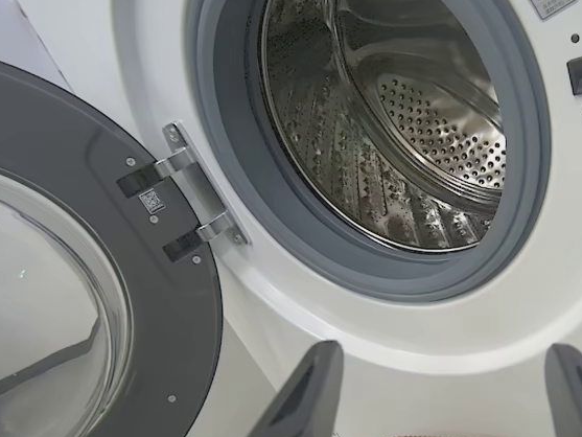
**Question:** Please report the distance between the lens and pixel x=56, y=408. Give it in centimeters. Digits only.
**Answer:** 52.1

**Question:** Please report the distance between the lens and pixel x=475, y=404. Give it in centimeters. Digits only.
**Answer:** 46.9

**Question:** Please report the distance between the lens and pixel x=566, y=0. Give it in centimeters. Digits only.
**Answer:** 27.1

**Question:** Please report the distance between the lens and pixel x=20, y=94. Give it in centimeters. Digits only.
**Answer:** 48.4

**Question:** Please report the distance between the lens and pixel x=215, y=325. Give it in centimeters. Digits only.
**Answer:** 56.5

**Question:** Please report the distance between the lens and pixel x=17, y=430. Give it in centimeters. Digits only.
**Answer:** 51.8

